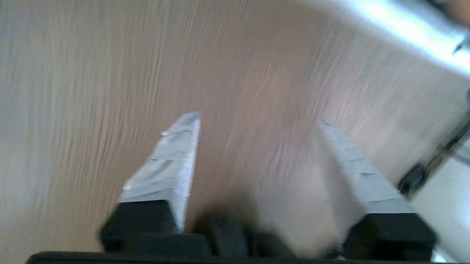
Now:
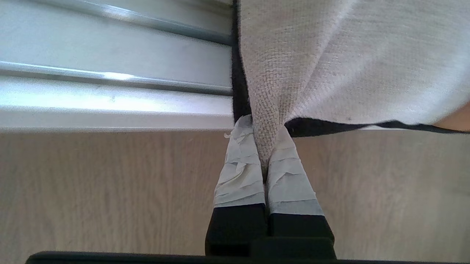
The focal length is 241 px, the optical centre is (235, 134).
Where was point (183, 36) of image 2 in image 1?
out of view
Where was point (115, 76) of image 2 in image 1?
out of view
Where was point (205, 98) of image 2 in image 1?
out of view
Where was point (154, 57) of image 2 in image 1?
out of view
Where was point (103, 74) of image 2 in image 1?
out of view
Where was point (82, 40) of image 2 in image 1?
out of view
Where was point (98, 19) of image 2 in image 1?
out of view
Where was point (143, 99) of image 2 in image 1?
out of view
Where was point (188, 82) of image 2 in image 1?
out of view
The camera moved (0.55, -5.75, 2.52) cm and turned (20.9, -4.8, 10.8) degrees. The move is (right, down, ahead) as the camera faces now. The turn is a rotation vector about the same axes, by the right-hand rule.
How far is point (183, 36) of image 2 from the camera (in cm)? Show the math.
Same point in image 1: out of view, so can't triangulate
Depth ~ 20.2 cm
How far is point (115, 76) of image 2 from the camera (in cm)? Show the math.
Same point in image 1: out of view, so can't triangulate
Depth ~ 18.0 cm
